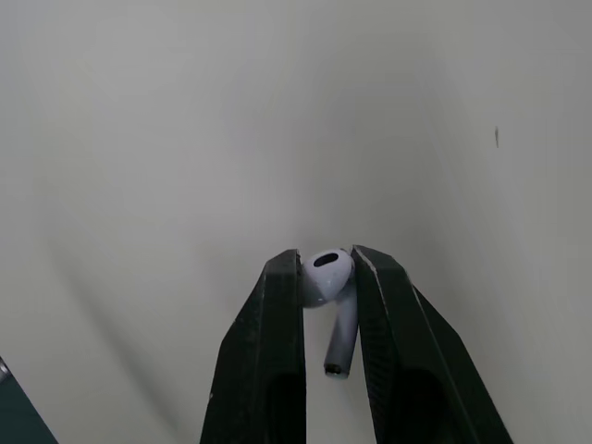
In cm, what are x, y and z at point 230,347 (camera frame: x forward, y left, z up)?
(6.7, 1.3, -2.3)

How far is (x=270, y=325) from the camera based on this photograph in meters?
0.066

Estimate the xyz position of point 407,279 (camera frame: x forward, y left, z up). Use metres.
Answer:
(0.076, -0.023, -0.012)

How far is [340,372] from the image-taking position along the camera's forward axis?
0.267ft

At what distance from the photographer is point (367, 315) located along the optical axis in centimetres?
7.9

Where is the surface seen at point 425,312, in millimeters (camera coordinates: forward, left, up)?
(70, -25, -17)

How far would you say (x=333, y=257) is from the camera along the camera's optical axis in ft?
0.311

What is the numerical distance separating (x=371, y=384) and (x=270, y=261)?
1.31 inches

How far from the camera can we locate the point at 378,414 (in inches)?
2.72

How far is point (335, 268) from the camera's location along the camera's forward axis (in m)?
0.090

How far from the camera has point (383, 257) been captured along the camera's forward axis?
0.286ft

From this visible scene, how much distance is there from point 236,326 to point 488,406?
0.046 metres

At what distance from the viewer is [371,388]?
73mm

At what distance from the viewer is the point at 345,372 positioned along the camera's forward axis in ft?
0.261
